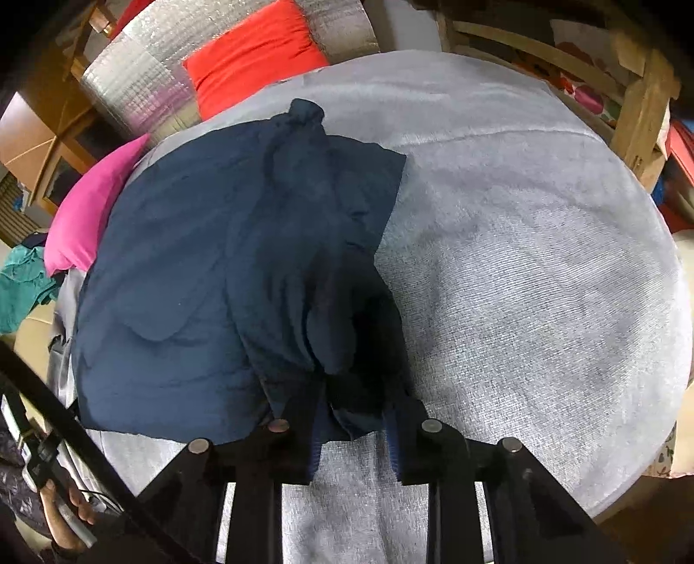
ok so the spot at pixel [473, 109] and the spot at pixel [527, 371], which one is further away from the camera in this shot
Farther: the spot at pixel [473, 109]

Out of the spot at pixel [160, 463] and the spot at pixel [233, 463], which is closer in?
I'd say the spot at pixel [233, 463].

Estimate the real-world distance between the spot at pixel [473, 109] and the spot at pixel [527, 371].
About 26.8 centimeters, straight-line.

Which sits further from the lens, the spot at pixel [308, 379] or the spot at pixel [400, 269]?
The spot at pixel [400, 269] is deeper.

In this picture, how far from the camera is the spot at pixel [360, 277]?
It's 12.3 centimeters away.

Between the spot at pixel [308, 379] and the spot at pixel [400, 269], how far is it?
Estimated: 8.8 centimeters.

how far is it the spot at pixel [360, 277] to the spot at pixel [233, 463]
They're about 9.2 centimeters apart.

